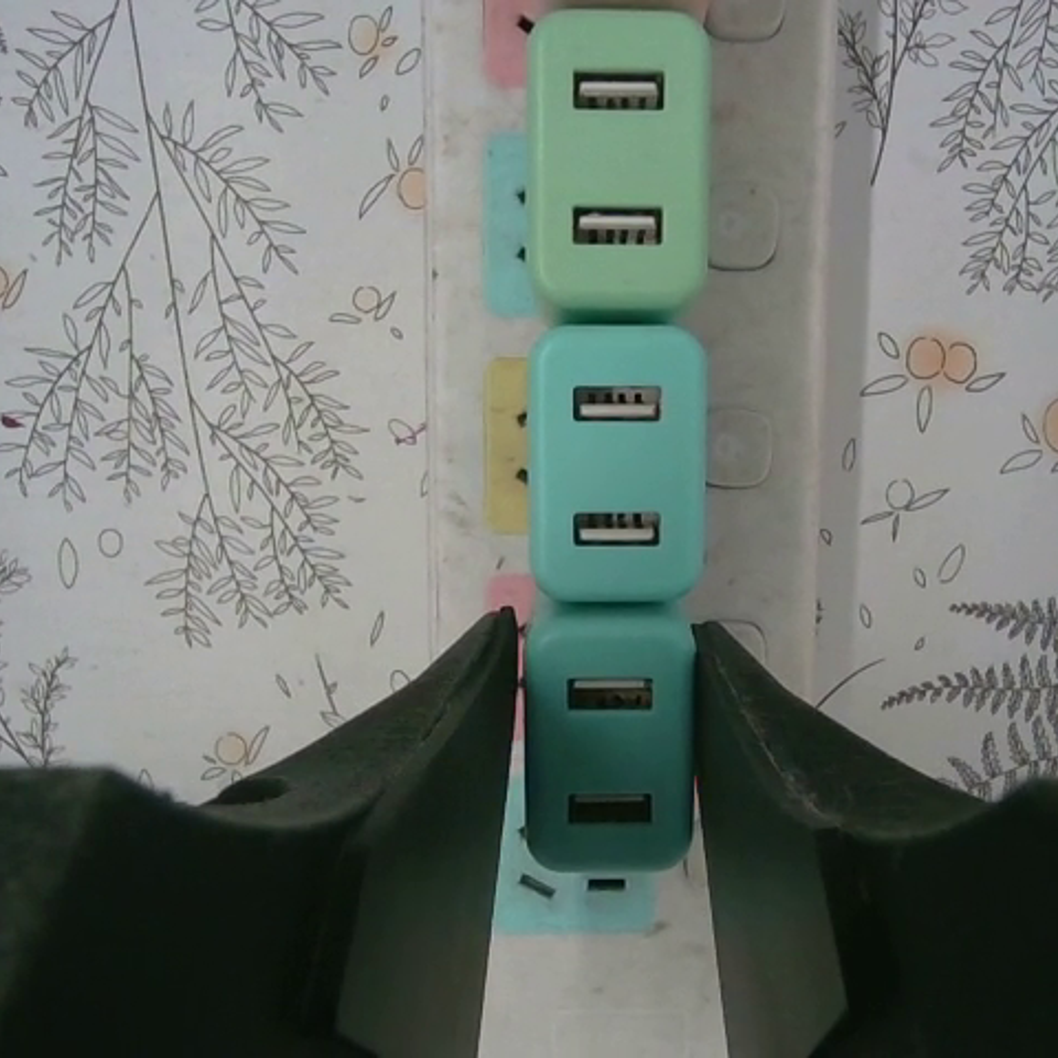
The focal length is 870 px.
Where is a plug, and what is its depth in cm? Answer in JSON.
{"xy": [609, 706], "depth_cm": 12.6}
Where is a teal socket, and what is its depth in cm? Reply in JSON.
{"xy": [618, 78], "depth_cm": 11.7}
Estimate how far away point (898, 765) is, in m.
0.084
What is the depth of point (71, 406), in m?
0.195
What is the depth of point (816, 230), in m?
0.165
